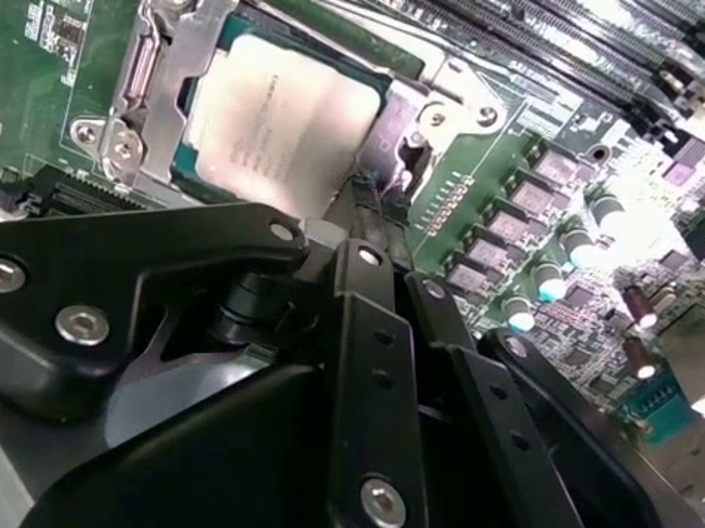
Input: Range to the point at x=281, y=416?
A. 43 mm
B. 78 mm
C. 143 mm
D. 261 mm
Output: B
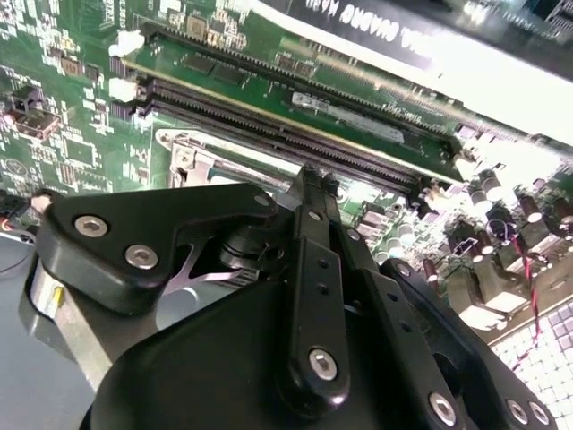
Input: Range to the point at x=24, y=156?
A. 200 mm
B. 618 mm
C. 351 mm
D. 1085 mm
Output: A
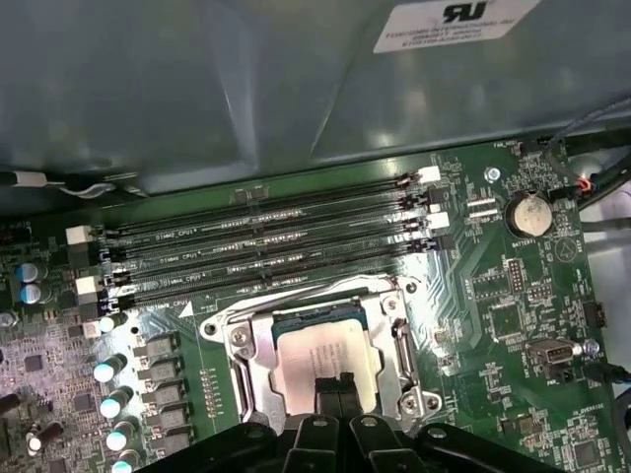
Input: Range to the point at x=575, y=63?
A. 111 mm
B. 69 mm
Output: A
